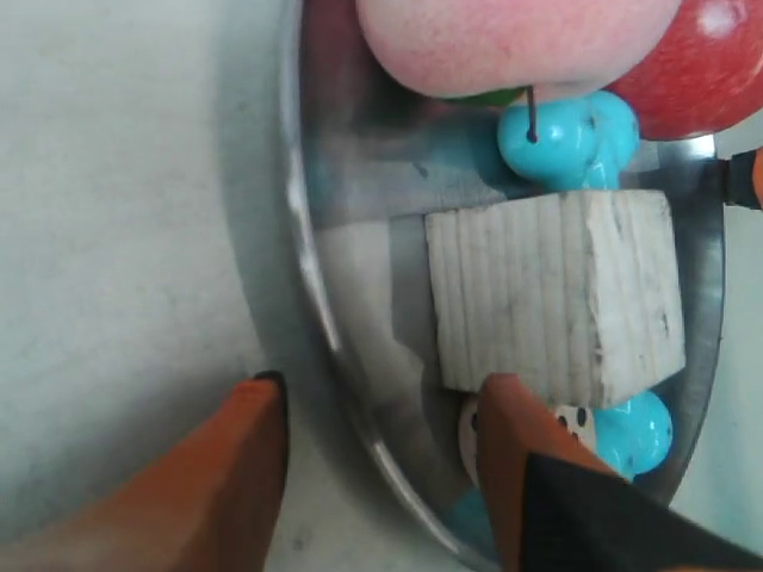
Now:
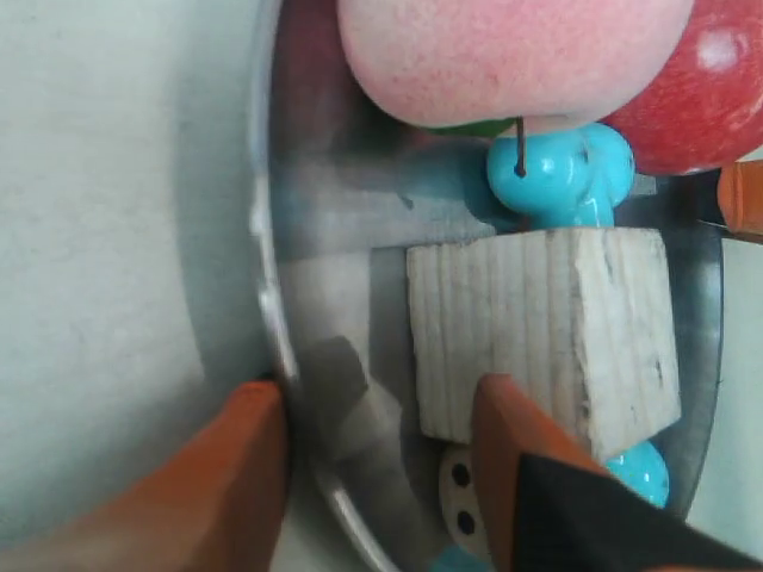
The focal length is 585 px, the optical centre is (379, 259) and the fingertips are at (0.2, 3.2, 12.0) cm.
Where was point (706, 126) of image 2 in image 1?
[706, 91]
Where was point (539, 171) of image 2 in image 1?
[549, 137]
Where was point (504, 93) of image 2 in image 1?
[516, 63]
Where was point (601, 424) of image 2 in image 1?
[613, 370]
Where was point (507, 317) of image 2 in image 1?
[523, 277]
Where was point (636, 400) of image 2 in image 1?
[644, 349]
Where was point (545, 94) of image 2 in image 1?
[554, 63]
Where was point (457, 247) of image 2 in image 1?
[473, 212]
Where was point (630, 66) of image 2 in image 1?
[633, 34]
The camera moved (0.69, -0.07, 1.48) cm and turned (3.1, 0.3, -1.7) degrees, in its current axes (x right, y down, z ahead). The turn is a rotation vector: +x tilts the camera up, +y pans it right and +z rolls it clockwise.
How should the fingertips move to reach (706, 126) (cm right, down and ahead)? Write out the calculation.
In image 1: (706, 91)
Lens distortion: small
Corrected for the turn = (706, 91) rotated by (-3.1, -0.3, 1.7) degrees = (702, 135)
Parallax in y = 135 − 126 = 9 px, too small to triangulate
Depth by eye ≈ 18.3 cm
Right of the camera = (x − centre x) × depth / focal length = (706 − 379) × 18.3 / 585 = 10.2 cm
Down from the camera = (y − centre y) × depth / focal length = (126 − 259) × 18.3 / 585 = -4.2 cm
Offset = (right, down, depth) − fingertips = (10.2, -4.2, 18.3) − (0.2, 3.2, 12.0) = (10.0, -7.4, 6.3) cm
Between the fingers? no
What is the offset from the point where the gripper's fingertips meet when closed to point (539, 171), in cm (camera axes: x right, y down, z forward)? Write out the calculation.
In image 1: (549, 137)
Lens distortion: small
Corrected for the turn = (549, 137) rotated by (-3.1, -0.3, 1.7) degrees = (547, 175)
Parallax in x = 547 − 539 = 8 px, too small to triangulate
Depth by eye ≈ 16.0 cm
Right of the camera = (x − centre x) × depth / focal length = (539 − 379) × 16.0 / 585 = 4.4 cm
Down from the camera = (y − centre y) × depth / focal length = (171 − 259) × 16.0 / 585 = -2.4 cm
Offset = (right, down, depth) − fingertips = (4.4, -2.4, 16.0) − (0.2, 3.2, 12.0) = (4.2, -5.6, 4.0) cm
Between the fingers? no
